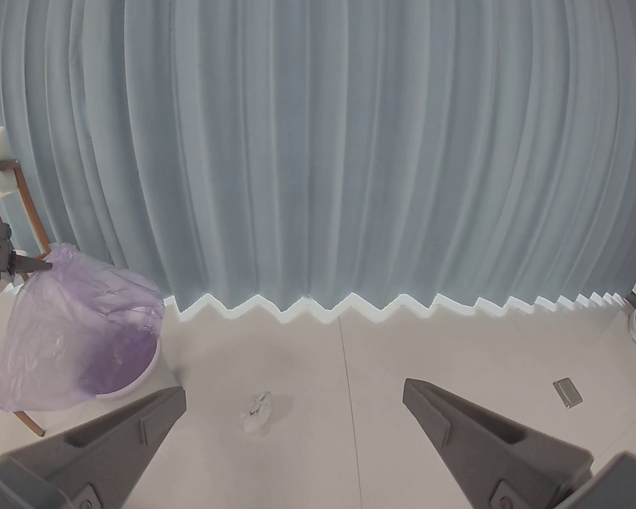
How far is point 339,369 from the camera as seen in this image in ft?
2.22

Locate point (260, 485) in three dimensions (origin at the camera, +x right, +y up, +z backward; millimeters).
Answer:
(-116, -504, -370)

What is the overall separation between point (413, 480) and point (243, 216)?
2.921 ft

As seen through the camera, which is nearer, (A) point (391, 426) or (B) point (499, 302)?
(A) point (391, 426)

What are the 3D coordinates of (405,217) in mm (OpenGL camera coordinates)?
(265, 112, -703)

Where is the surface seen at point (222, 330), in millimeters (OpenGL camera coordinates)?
(-343, -270, -788)

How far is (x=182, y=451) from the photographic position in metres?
0.41

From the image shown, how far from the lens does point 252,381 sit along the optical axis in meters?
0.62

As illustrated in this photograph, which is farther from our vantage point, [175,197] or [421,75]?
[175,197]

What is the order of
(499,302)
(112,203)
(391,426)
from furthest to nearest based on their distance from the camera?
1. (499,302)
2. (112,203)
3. (391,426)

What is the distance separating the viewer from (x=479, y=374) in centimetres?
64.7

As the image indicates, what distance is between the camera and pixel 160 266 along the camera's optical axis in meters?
0.82

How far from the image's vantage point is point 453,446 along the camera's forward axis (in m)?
0.06

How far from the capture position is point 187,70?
19.94 inches

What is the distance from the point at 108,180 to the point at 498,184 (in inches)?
50.25

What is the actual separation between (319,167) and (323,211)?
13.0 centimetres

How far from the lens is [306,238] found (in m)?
0.82

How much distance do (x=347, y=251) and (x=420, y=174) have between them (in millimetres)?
334

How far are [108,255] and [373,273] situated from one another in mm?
1068

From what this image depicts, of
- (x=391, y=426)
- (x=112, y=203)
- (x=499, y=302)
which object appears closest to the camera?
(x=391, y=426)

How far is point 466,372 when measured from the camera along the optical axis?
2.166 ft

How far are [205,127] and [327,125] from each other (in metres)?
0.33

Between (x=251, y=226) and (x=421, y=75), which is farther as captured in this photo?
(x=251, y=226)
